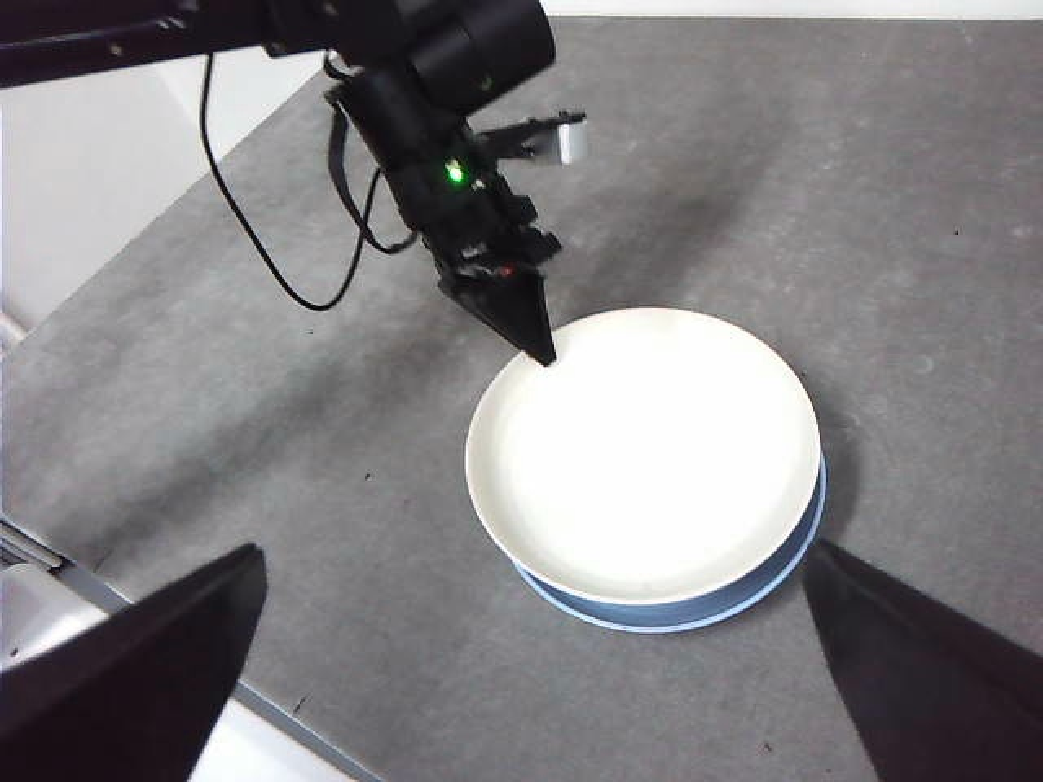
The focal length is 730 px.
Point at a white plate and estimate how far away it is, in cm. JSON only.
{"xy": [644, 452], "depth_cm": 45.7}
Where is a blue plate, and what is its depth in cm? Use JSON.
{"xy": [783, 571], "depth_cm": 39.0}
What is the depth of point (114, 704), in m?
0.085
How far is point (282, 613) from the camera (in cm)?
48.1
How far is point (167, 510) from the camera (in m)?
0.562
